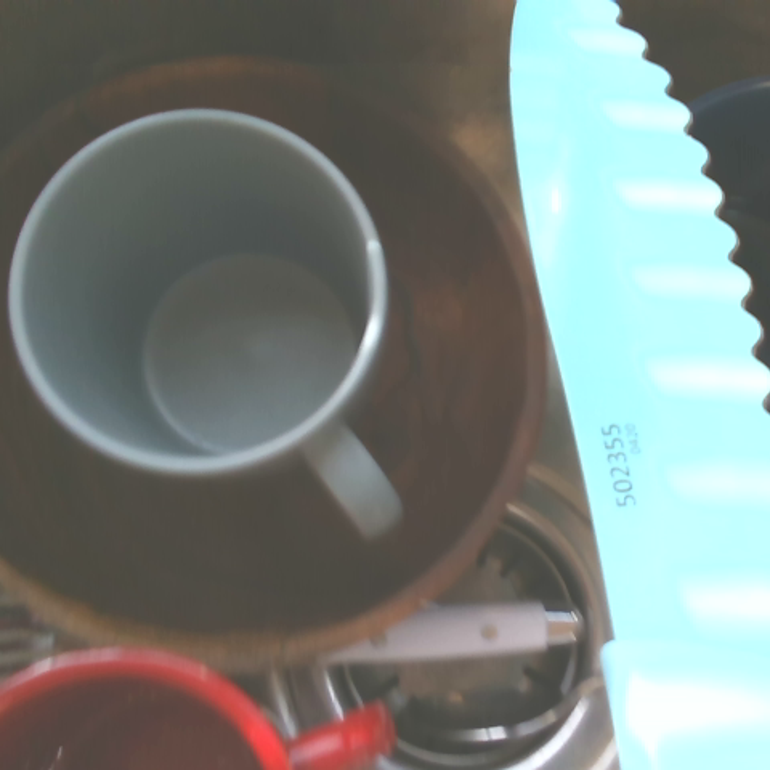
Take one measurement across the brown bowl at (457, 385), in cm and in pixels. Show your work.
Actual size ≈ 18.0 cm
Opposite edges: (261, 60), (261, 664)
Apparent size = 664 - 60 = 604 px
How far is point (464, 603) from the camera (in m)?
0.329
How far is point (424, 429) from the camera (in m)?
0.328
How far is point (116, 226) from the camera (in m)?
0.281
